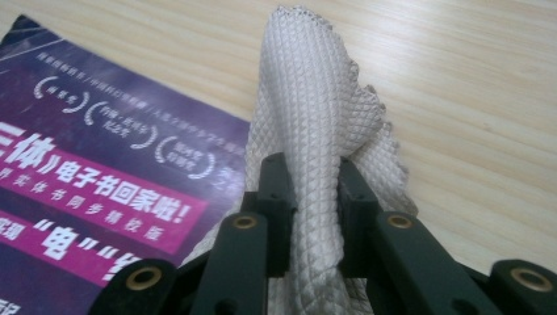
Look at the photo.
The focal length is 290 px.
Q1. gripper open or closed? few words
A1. Mostly closed, not fully shut

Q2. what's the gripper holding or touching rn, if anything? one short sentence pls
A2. It's holding a light grey textured cloth between its fingers.

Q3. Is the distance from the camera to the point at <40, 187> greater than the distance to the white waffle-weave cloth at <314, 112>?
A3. yes

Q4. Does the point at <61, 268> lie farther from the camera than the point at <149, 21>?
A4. no

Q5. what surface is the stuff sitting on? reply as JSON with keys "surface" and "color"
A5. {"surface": "wood-grain tabletop", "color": "light beige"}

